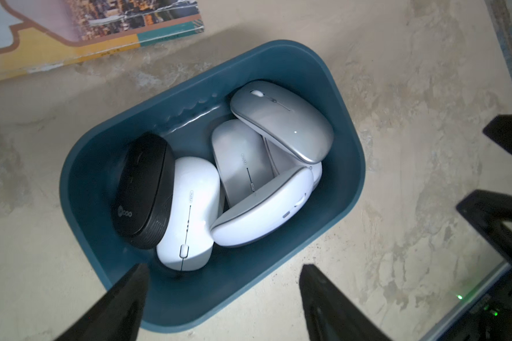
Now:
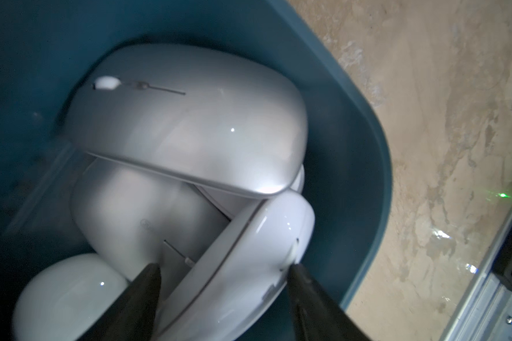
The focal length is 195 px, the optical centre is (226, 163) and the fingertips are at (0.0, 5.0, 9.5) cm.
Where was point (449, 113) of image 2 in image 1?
[420, 202]
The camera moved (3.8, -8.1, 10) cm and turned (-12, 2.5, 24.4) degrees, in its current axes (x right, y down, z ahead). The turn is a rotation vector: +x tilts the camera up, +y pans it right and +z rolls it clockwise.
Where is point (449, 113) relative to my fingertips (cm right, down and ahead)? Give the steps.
Match in image 1: (420, 202)
Lens distortion: small
With the camera's turn undone = (420, 202) rotated by (12, -2.5, -24.4) degrees = (399, 81)
Disparity in x = 399 − 449 = -50 px
Pixels from centre = 399 − 226 = 173 px
Depth = (focal length × move right − pixels from centre × move ahead) ÷ disparity = (195 × 3.8 − 173 × 10) ÷ (-50) = (741 − 1730) ÷ (-50) = -989 ÷ (-50) = 19.8 cm
Right of the camera ≈ 22.8 cm
Down from the camera ≈ -4.7 cm
Offset = (right, down, depth) − fingertips = (22.8, -4.7, 19.8) − (0.0, 5.0, 9.5) = (22.8, -9.7, 10.3) cm
If I closed now, would that point be between the fingertips? no
